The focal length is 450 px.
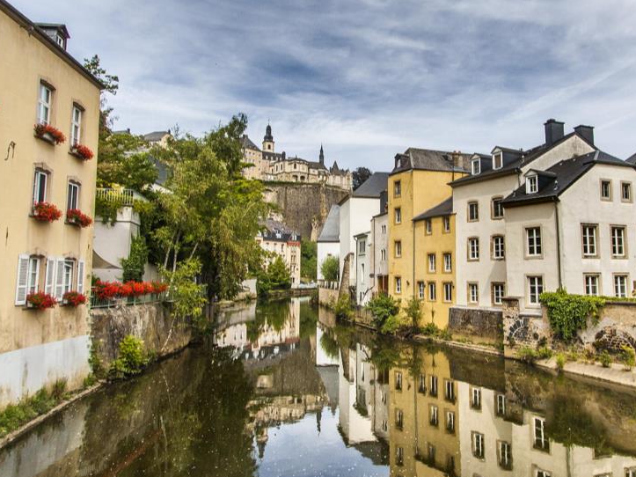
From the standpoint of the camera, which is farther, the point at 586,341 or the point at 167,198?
the point at 167,198

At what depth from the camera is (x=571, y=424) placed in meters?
11.3

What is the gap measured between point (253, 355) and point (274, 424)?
1102 cm

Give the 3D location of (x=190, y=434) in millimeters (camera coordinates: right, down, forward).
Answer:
(-3177, 5088, 12106)

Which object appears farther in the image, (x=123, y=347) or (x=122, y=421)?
(x=123, y=347)

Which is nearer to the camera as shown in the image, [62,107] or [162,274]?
[62,107]

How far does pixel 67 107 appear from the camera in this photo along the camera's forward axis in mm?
15047

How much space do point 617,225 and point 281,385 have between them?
17351 millimetres

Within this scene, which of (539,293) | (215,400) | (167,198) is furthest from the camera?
(167,198)

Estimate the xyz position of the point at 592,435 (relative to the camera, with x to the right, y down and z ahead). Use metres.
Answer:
(7.13, 5.11, 10.44)

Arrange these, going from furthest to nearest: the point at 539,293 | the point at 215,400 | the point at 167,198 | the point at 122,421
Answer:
the point at 167,198 → the point at 539,293 → the point at 215,400 → the point at 122,421

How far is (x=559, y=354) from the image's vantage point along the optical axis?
18.0 metres

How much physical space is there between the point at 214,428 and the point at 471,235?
60.0 ft

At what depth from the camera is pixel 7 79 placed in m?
12.3

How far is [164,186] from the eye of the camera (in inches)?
1096

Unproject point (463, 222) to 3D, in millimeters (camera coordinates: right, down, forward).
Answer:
(8924, -986, 26127)

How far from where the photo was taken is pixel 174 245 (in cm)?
2561

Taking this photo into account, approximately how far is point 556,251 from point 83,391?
1940 centimetres

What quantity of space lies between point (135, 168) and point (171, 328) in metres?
8.59

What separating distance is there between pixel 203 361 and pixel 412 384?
1032 cm

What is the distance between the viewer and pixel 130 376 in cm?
1799

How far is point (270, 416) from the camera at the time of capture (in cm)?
1418

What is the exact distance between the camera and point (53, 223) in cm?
1418
